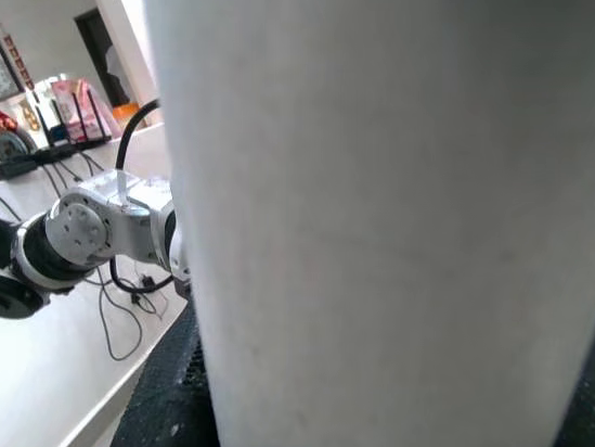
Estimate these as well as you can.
Operator: Compare the depth of the spot at <43, 246> and the spot at <165, 359>; which is closer to the camera?
Robot: Of the two, the spot at <43, 246> and the spot at <165, 359>, the one nearest the camera is the spot at <165, 359>.
Operator: Depth estimate for the spot at <116, 199>, please. No need to be exact.
Robot: Looking through the camera, the spot at <116, 199> is about 32 centimetres away.
Operator: Distance from the spot at <43, 246> to the spot at <165, 359>? No need to be exact.
Robot: The real-world distance between the spot at <165, 359> and the spot at <43, 246> is approximately 33 centimetres.
Operator: Please verify whether the lens is less than 2 centimetres from the spot at <410, 227>. (yes/no)
Robot: No.
Operator: depth from camera for the spot at <430, 182>
No need to be exact.
Robot: The spot at <430, 182> lies at roughly 5 centimetres from the camera.
Operator: Which of the two, the spot at <293, 333> or the spot at <46, 288>, is further from the camera?
Robot: Of the two, the spot at <293, 333> and the spot at <46, 288>, the farther is the spot at <46, 288>.
